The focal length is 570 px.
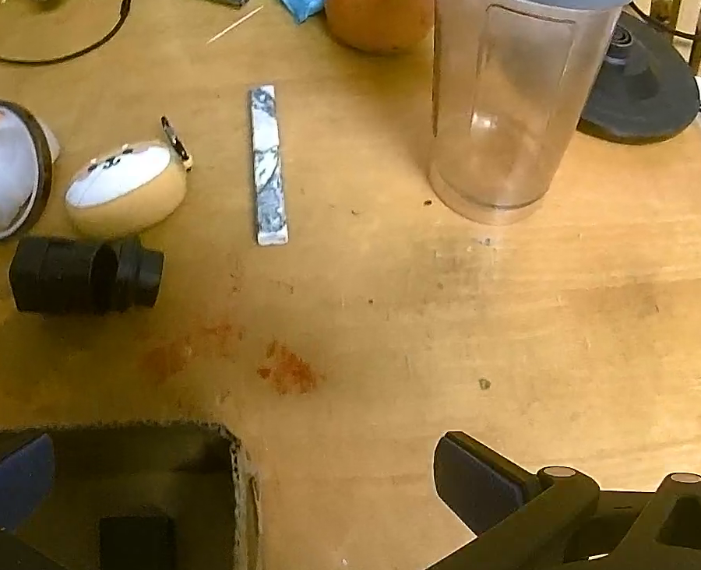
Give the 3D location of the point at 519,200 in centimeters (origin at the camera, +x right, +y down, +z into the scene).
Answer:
(9.1, -4.4, 30.0)

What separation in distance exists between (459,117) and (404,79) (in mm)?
126

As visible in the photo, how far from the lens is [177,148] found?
325mm

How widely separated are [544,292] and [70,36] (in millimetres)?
415

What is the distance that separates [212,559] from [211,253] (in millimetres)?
161

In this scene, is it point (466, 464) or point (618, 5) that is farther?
point (618, 5)

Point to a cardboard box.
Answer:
[245,499]

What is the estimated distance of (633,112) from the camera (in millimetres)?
345

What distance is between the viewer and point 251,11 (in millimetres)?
421

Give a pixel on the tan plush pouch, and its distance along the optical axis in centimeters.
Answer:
(128, 188), 28.5 centimeters

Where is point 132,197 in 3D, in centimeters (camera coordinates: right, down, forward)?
(-11.2, -4.6, 28.7)

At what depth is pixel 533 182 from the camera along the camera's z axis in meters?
0.29

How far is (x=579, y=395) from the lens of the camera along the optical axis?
10.70 inches

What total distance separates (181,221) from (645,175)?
0.29 metres

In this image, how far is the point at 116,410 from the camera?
26.8 centimetres

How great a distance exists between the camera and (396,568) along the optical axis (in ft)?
0.77

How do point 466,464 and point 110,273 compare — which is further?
point 110,273

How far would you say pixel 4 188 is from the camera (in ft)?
0.96

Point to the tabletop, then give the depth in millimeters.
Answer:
(525, 344), 285 millimeters
